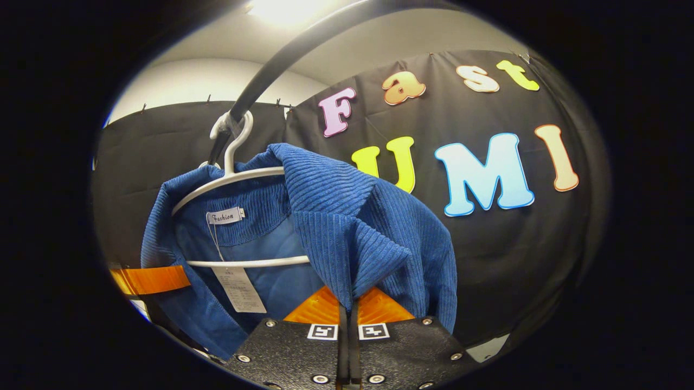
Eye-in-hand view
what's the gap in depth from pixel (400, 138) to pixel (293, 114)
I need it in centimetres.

39.5 centimetres.

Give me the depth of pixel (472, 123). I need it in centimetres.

50.6 centimetres.

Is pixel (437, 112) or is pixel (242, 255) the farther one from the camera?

Pixel (437, 112).

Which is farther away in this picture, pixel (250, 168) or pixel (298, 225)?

Pixel (250, 168).

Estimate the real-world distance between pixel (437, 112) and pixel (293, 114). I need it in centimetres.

98.8 centimetres.

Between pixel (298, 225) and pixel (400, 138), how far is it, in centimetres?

73.8 centimetres.

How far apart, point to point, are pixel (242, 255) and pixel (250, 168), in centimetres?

10.4 centimetres.

